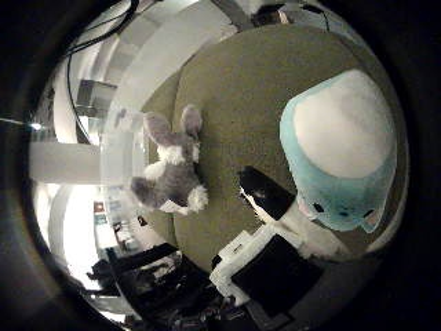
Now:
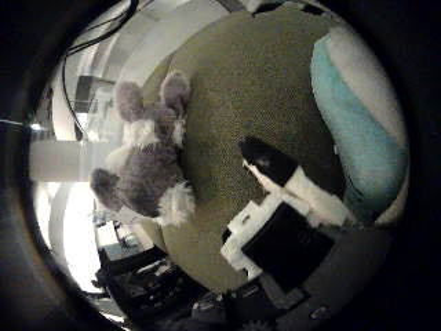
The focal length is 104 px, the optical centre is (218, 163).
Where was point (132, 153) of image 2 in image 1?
[168, 168]
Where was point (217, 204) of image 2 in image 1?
[221, 199]
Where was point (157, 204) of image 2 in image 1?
[186, 199]
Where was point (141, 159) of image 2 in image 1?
[174, 171]
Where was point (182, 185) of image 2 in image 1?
[201, 187]
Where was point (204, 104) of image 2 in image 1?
[213, 135]
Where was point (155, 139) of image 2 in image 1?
[182, 159]
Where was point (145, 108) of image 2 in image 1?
[174, 137]
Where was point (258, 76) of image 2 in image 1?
[248, 120]
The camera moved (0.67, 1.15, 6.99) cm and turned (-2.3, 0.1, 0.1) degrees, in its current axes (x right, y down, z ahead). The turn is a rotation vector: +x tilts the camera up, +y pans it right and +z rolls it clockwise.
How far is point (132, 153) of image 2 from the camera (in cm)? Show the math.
In image 1: (168, 168)
Lens distortion: too large to triangulate
Depth by eye ≈ 8.7 cm
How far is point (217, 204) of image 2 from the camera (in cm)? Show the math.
In image 1: (221, 199)
Lens distortion: small
With the camera's turn undone = (221, 199) rotated by (2.3, -0.1, -0.1) degrees = (221, 194)
Disparity in y = 194 − 204 = -10 px
Pixels from centre = 194 − 163 = 31 px
Depth = (focal length × move down − pixels from centre × move ahead) / disparity = (104 × 1.15 − 31 × 6.99) / (-10) = (119.6 − 216.69) / (-10) = -97.09 / (-10) = 9.7 cm
